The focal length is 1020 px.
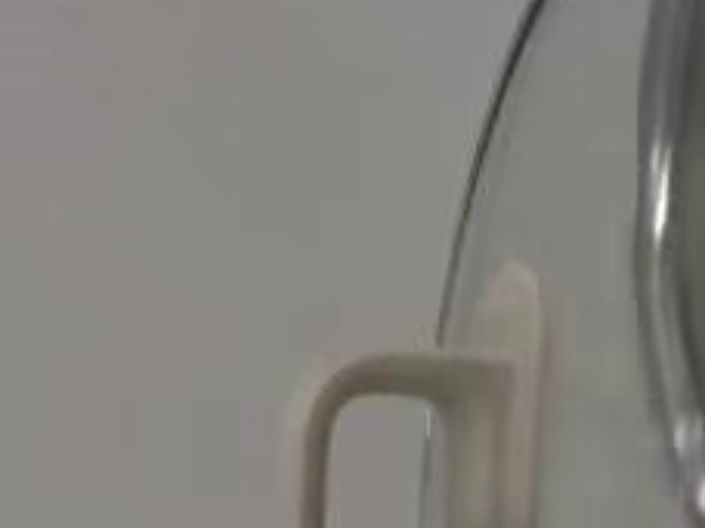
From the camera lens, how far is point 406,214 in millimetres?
546

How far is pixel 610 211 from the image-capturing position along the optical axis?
1.793ft

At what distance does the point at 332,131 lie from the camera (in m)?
0.547

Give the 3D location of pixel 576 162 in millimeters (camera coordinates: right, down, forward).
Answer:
(114, -51, 551)

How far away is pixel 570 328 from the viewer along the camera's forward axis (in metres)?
0.551

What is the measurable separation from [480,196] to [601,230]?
6.4cm

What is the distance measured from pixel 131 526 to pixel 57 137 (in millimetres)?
207

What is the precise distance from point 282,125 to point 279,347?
117mm

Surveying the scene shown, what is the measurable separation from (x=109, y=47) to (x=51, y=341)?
0.158m

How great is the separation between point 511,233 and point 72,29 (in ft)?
0.839

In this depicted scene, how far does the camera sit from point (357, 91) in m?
0.551

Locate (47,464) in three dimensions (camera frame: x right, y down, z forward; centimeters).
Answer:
(-15.8, 10.4, 50.8)

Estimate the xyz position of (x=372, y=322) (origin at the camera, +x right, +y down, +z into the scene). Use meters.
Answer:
(0.009, 0.031, 0.536)

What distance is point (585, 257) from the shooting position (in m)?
0.550

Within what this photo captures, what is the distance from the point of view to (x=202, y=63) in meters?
0.545

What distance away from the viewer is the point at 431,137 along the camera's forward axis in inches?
21.74

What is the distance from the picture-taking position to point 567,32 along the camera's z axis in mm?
551
